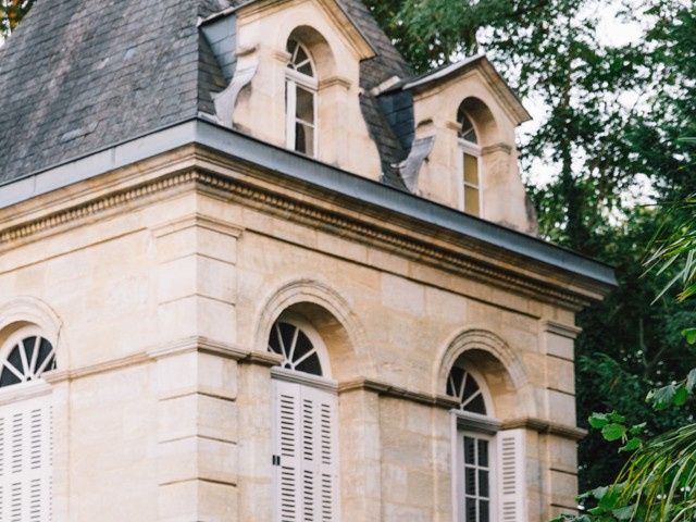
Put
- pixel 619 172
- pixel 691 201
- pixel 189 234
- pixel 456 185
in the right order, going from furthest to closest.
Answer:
pixel 619 172
pixel 456 185
pixel 189 234
pixel 691 201

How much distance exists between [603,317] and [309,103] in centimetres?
822

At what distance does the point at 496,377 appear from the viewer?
2442 centimetres

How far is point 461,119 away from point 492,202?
3.66ft

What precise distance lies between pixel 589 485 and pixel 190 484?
32.3ft

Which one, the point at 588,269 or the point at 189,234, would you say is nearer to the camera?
the point at 189,234

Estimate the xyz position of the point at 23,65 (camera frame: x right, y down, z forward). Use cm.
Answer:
(-405, -243, 2512)

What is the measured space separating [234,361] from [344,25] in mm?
4483

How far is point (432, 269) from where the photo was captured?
23.5 metres

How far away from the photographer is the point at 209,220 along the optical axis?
20812mm

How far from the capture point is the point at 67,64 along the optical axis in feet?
79.7

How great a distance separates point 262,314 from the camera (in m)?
21.3

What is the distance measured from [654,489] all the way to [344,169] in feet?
31.4

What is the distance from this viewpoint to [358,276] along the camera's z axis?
74.0 feet

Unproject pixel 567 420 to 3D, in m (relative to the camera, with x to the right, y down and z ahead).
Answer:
(2.71, 1.97, 24.97)

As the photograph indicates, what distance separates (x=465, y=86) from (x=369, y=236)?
3017 millimetres

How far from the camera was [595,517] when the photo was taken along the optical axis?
584 inches

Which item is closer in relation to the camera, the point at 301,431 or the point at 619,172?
the point at 301,431

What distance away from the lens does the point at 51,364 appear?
73.0 ft

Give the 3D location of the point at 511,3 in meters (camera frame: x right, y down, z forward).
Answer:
(2.43, -3.82, 29.91)

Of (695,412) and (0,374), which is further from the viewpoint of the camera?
(695,412)

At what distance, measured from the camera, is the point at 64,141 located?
75.5 ft

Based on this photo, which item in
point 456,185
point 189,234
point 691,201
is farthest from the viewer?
point 456,185
